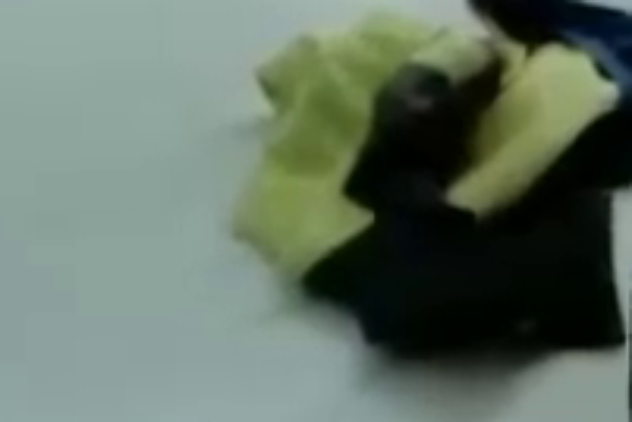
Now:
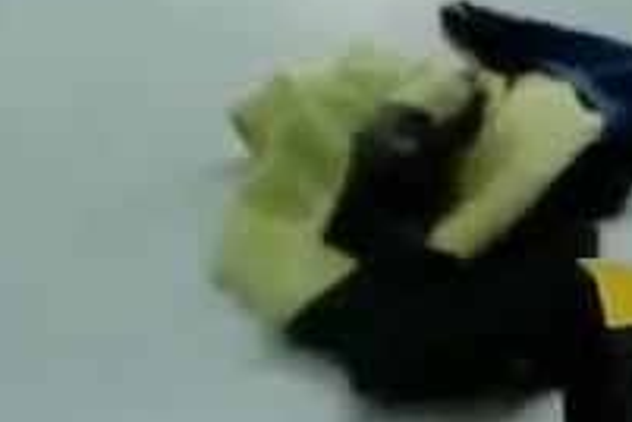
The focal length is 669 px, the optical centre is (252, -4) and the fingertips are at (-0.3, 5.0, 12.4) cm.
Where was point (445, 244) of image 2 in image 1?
[460, 201]
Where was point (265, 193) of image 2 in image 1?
[290, 152]
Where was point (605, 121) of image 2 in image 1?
[621, 91]
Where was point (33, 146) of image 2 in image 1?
[61, 106]
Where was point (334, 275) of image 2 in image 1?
[353, 228]
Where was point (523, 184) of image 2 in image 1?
[538, 148]
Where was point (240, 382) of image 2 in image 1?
[256, 336]
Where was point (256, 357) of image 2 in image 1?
[273, 308]
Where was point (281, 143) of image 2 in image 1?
[307, 105]
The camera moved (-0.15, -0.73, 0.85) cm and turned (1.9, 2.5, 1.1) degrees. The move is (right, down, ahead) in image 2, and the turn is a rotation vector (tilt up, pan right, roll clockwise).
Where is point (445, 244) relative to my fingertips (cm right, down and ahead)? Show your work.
Match in image 1: (460, 201)
Lens distortion: too large to triangulate
Depth ≈ 24.7 cm
Right of the camera ≈ 7.7 cm
Down from the camera ≈ 9.9 cm
From the fingertips = (right, down, depth) - fingertips = (7.7, 9.9, 24.7) - (-0.3, 5.0, 12.4) = (8.0, 4.9, 12.3) cm
Between the fingers? no
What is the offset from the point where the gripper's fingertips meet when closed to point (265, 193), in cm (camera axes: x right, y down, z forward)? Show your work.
Match in image 1: (290, 152)
Lens distortion: too large to triangulate
Depth ≈ 28.7 cm
Right of the camera ≈ 0.6 cm
Down from the camera ≈ 8.7 cm
From the fingertips = (right, down, depth) - fingertips = (0.6, 8.7, 28.7) - (-0.3, 5.0, 12.4) = (0.9, 3.7, 16.3) cm
Between the fingers? no
